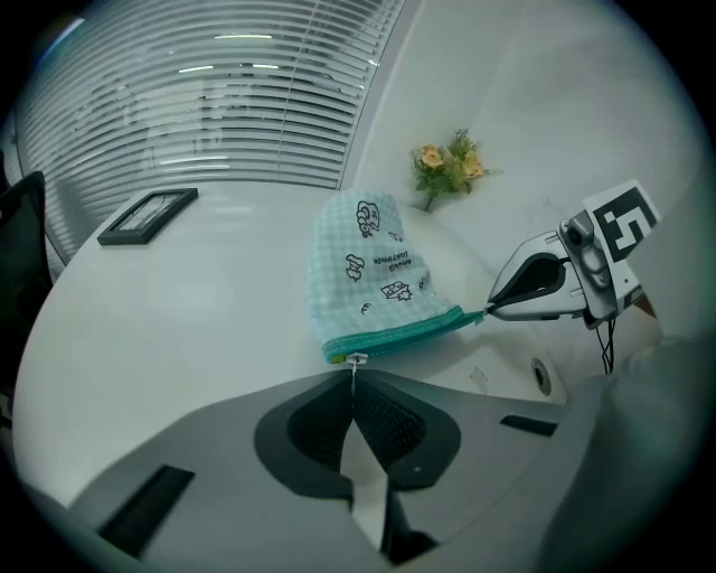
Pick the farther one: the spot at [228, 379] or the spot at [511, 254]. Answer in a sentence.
Between the spot at [511, 254] and the spot at [228, 379], the one that lies farther from the camera is the spot at [511, 254].

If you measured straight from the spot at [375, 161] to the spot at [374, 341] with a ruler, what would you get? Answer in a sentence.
The estimated distance from the spot at [374, 341] to the spot at [375, 161] is 42.1 cm.

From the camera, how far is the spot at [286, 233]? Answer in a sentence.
Along the camera's viewing axis, the spot at [286, 233] is 21.8 cm out.

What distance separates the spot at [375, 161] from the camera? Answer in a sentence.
The spot at [375, 161] sits 35.6 cm from the camera.

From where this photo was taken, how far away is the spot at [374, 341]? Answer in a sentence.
The spot at [374, 341] sits 12.1 cm from the camera.

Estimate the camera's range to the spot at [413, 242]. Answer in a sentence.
Along the camera's viewing axis, the spot at [413, 242] is 29.9 cm out.

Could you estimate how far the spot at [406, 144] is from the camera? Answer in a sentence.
The spot at [406, 144] has a depth from the camera of 33.3 cm.

